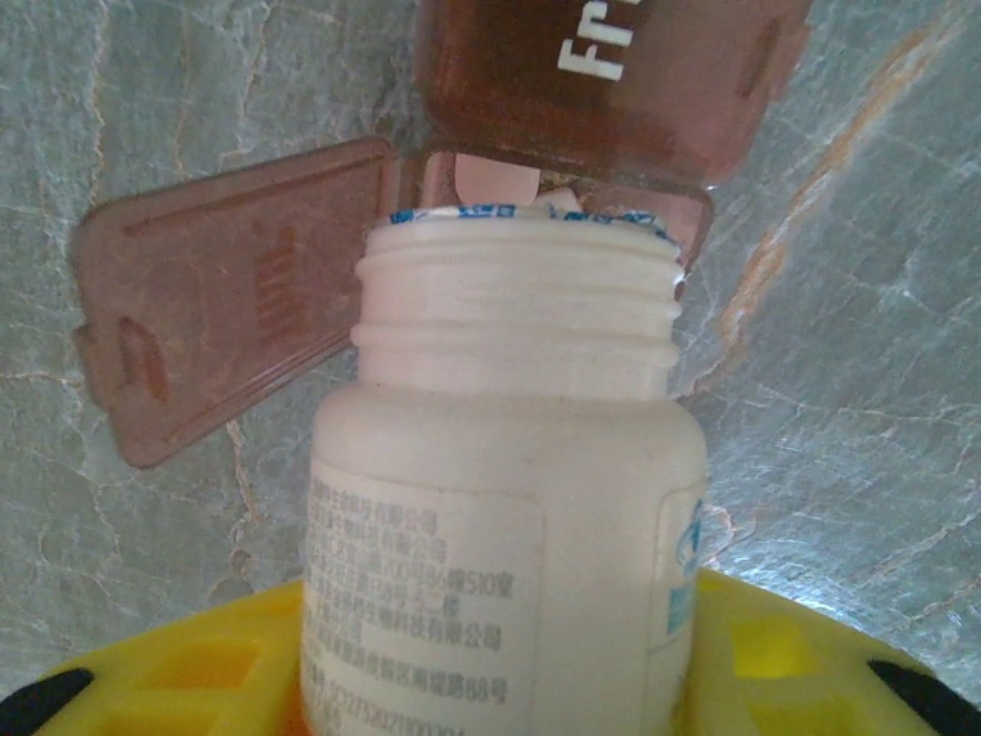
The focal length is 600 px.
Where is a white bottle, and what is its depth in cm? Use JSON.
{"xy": [509, 466], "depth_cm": 5.3}
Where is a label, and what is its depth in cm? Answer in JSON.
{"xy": [420, 597], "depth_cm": 5.4}
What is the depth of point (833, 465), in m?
0.130
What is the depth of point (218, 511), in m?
0.148
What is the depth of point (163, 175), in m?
0.098
